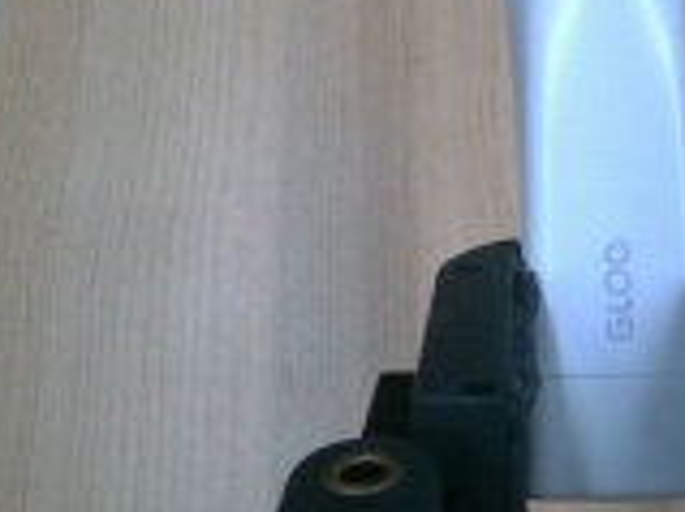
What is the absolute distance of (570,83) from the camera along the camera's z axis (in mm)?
101

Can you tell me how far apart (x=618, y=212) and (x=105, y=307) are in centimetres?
12.3

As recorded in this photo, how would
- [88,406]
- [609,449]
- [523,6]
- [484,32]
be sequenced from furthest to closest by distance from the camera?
[484,32] → [88,406] → [523,6] → [609,449]

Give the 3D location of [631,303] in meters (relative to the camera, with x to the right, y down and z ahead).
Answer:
(0.029, 0.005, 0.092)

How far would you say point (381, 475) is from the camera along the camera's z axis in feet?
0.23

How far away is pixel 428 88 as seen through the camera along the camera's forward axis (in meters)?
0.20

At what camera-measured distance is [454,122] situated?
198mm

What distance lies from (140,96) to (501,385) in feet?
0.51

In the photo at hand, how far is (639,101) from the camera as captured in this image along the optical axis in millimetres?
99

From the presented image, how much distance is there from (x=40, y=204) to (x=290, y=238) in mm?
51

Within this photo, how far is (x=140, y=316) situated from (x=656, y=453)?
124 mm

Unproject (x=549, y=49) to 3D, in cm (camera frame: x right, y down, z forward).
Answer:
(2.3, -2.3, 10.3)

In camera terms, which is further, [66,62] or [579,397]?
[66,62]

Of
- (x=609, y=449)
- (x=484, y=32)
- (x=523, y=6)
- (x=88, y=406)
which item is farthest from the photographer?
(x=484, y=32)

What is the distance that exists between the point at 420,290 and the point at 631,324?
94 mm

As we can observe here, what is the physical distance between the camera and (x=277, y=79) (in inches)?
8.20

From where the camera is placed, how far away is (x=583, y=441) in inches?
3.53

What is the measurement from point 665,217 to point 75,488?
126mm

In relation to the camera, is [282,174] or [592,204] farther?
[282,174]

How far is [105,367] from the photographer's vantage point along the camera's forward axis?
0.617ft

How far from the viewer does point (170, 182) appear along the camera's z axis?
0.20m

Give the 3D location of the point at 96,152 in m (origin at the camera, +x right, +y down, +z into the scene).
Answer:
(-0.049, -0.021, 0.207)

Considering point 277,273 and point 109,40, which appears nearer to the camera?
point 277,273
